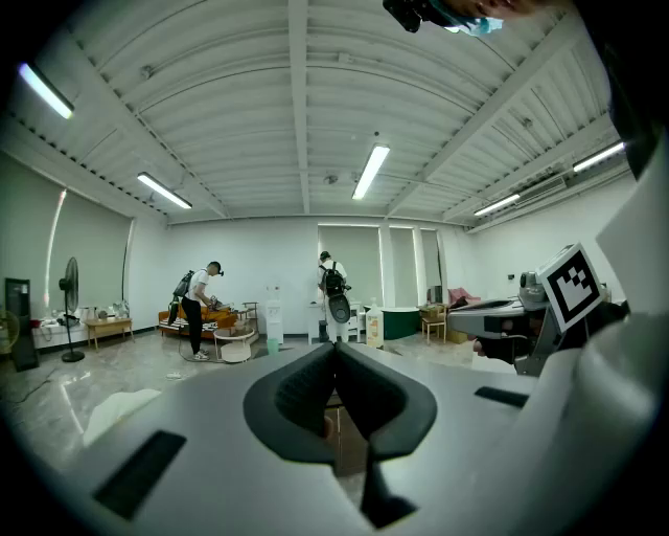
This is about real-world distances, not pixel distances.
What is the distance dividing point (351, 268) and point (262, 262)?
2055 millimetres

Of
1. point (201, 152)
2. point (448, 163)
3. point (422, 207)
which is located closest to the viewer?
point (201, 152)

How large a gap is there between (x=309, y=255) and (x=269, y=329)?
1.779 meters

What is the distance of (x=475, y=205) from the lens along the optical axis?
2923 millimetres

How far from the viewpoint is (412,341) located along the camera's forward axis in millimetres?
2711

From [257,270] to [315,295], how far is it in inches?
54.94

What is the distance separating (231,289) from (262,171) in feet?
8.293

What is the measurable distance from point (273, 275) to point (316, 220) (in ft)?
5.350

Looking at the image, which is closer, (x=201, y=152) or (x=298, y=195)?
(x=201, y=152)

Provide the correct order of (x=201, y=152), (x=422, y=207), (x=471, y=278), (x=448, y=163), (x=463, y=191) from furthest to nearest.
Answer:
(x=471, y=278) → (x=422, y=207) → (x=463, y=191) → (x=448, y=163) → (x=201, y=152)

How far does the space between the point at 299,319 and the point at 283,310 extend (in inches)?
15.85

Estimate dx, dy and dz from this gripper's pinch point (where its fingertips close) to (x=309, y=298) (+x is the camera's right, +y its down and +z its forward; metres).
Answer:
(-0.486, 0.702, 3.338)

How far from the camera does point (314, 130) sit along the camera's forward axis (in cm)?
154.5

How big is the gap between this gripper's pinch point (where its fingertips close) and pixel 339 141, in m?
2.320

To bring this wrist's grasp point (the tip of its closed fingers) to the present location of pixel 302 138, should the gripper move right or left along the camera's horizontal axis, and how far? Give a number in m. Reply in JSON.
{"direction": "left", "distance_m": 0.337}

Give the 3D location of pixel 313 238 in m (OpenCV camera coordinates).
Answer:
(-0.428, -0.622, 3.633)

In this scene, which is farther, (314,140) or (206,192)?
(206,192)

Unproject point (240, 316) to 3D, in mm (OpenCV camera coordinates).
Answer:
(-1918, 1100, 3008)

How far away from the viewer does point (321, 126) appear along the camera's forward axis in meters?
1.492

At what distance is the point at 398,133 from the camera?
1.560m

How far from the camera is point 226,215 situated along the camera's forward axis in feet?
10.309

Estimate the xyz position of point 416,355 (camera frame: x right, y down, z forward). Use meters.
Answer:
(1.343, 1.432, 2.128)

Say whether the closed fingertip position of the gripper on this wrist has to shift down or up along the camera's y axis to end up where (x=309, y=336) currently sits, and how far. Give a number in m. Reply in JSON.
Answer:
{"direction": "down", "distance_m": 1.328}

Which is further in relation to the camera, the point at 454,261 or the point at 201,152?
the point at 454,261

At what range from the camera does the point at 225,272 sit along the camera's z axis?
317.5 centimetres

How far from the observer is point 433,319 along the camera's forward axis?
2818 millimetres

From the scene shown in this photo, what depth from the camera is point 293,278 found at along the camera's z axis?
11.275ft
